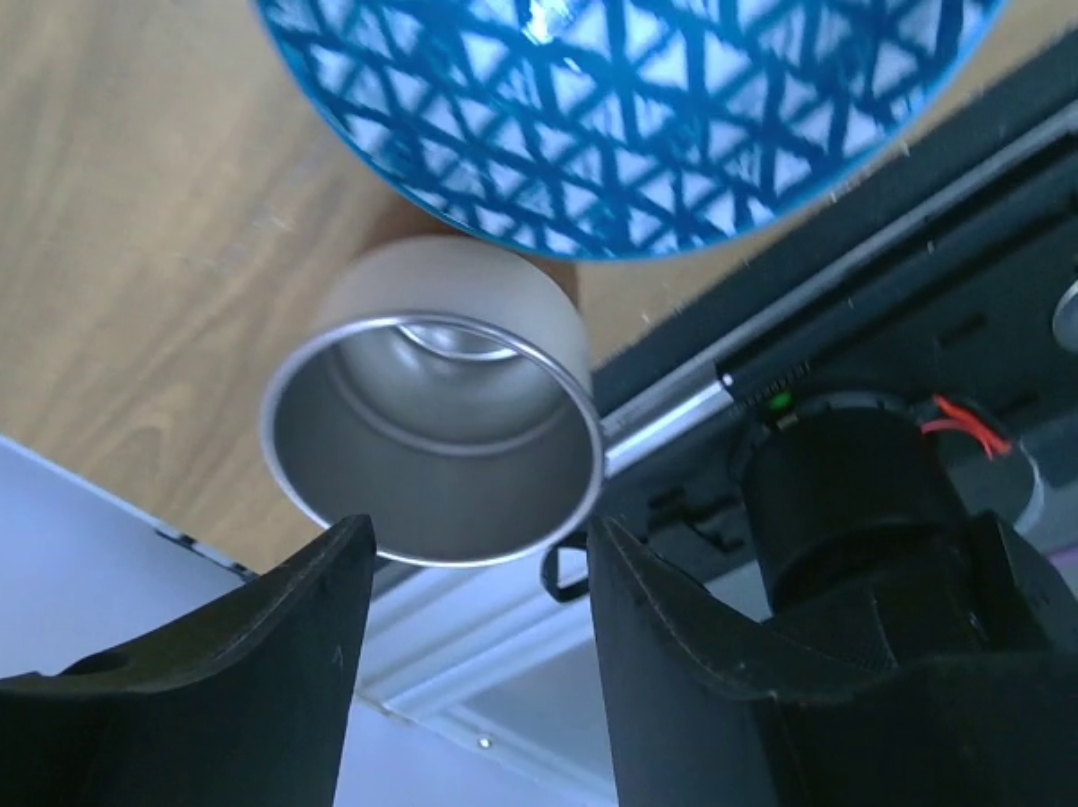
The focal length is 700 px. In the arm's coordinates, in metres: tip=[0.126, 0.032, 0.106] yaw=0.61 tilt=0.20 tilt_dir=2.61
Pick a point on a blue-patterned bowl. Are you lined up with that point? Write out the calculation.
Blue-patterned bowl: pixel (585, 130)
Going straight down, the gripper lands at: (514, 299)
Offset right in the picture: about 0.018 m
Offset up in the picture: about 0.066 m
Picture right, in the arm's axes = (cos(yaw), sin(yaw)) = (cos(0.61), sin(0.61)) = (0.820, 0.573)
Picture up, in the arm's axes = (-sin(yaw), cos(yaw)) = (-0.573, 0.820)
Move = offset right * picture right + offset up * picture up = 0.018 * (0.820, 0.573) + 0.066 * (-0.573, 0.820) = (-0.023, 0.064) m
Goal = tip + move = (0.126, 0.032) + (-0.023, 0.064) = (0.103, 0.096) m
Distance to move = sqrt((-0.023)^2 + 0.064^2) = 0.068 m
Lined up (within 0.02 m)? 0.068 >= 0.02, so no
